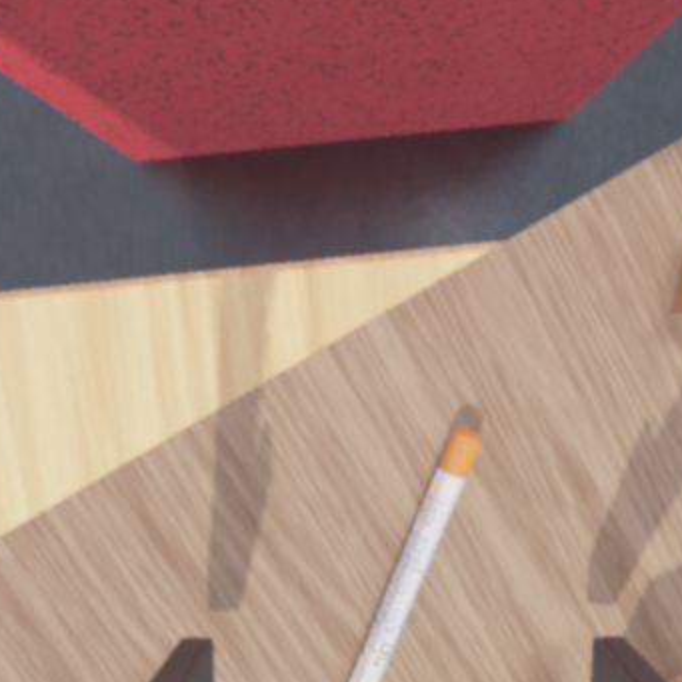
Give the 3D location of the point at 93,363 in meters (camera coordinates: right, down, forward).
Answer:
(-0.063, 0.006, 0.144)

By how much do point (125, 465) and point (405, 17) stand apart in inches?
25.62

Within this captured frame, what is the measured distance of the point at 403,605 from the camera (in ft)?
0.448

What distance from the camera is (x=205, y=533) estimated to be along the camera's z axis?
0.145 m

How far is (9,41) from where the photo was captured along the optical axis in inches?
24.82

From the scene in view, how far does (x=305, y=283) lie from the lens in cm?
14.1

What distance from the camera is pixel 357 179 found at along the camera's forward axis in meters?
1.074

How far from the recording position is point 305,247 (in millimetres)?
1084

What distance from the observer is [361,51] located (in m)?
0.718

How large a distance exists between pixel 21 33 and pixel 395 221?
640mm

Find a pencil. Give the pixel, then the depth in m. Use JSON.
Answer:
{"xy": [397, 605], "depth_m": 0.137}

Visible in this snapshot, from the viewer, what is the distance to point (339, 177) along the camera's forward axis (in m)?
1.075

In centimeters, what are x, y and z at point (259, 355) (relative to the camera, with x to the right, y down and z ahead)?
(-2.1, 0.4, 14.2)
